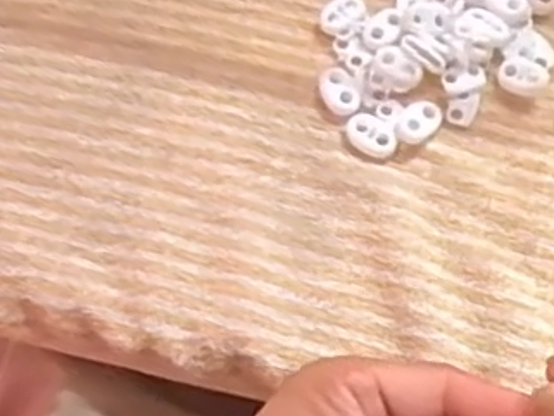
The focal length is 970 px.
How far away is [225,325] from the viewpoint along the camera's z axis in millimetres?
378

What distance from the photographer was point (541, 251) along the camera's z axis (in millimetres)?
381

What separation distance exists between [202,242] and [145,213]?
2.6cm

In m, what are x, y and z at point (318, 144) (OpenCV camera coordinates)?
(0.018, -0.027, 0.404)

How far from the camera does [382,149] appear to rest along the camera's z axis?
396 millimetres

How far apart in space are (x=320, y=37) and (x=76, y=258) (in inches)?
5.45

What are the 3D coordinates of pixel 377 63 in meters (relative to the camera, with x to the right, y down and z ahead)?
(0.043, -0.062, 0.409)

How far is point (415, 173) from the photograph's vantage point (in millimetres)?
395

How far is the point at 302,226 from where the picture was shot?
1.285 feet

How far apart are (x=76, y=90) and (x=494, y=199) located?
181 mm

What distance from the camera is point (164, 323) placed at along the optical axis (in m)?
0.38

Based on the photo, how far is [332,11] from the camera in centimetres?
41.9

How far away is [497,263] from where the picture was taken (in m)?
0.38

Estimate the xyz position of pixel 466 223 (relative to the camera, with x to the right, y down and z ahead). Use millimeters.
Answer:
(77, 6, 385)

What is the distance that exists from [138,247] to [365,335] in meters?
0.10

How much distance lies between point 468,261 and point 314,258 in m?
0.06

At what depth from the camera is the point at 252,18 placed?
1.406ft

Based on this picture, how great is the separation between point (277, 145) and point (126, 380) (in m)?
0.11
